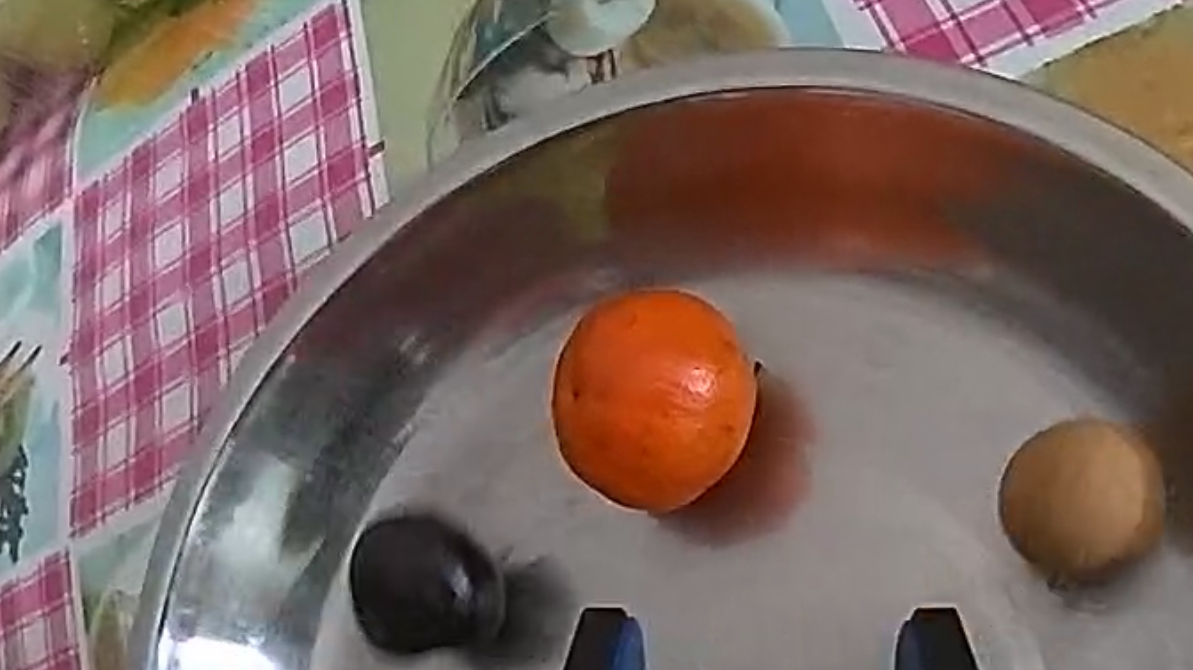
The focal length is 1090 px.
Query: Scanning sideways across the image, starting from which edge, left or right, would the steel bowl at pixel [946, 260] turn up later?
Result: left
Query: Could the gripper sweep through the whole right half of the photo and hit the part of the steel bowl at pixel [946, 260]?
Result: yes
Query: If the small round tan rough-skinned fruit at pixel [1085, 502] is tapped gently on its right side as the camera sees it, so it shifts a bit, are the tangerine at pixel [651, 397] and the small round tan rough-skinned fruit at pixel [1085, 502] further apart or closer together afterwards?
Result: closer together
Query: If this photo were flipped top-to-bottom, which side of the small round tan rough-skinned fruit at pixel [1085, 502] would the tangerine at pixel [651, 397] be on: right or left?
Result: left
